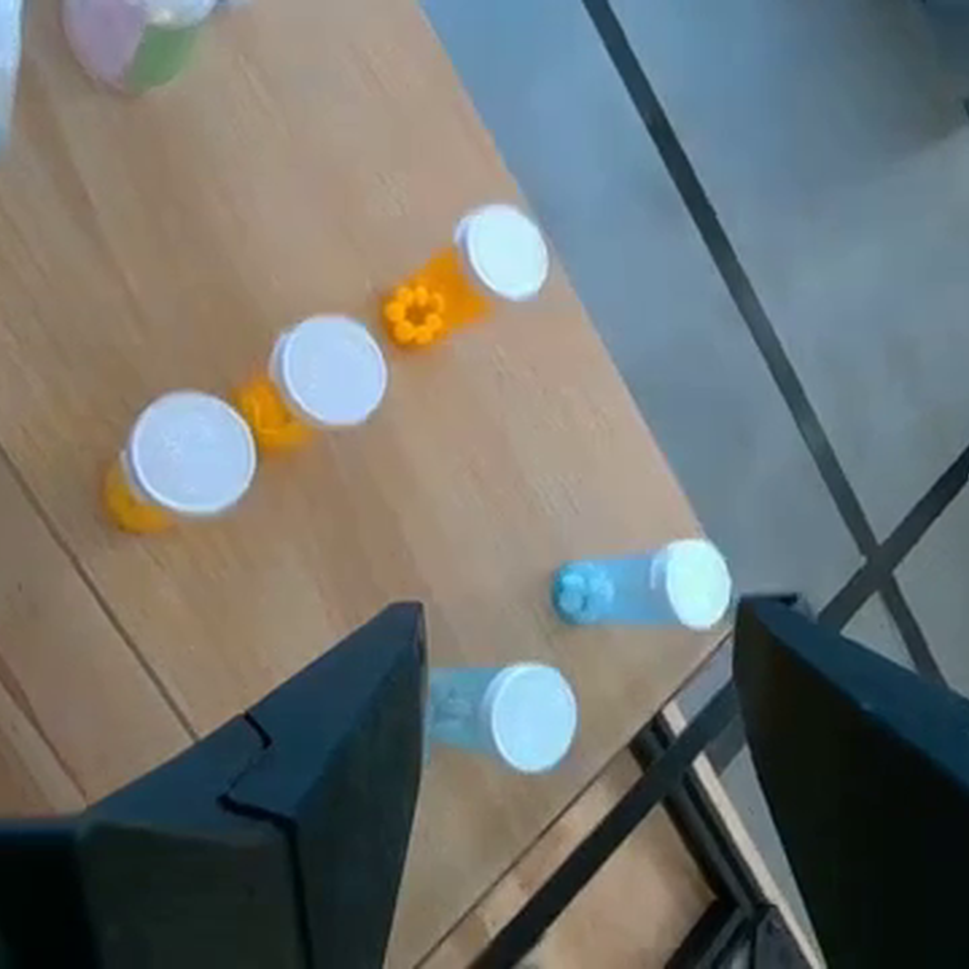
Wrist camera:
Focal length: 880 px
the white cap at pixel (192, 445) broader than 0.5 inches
Yes.
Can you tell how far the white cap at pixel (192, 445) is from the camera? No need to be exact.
Around 0.19 metres.
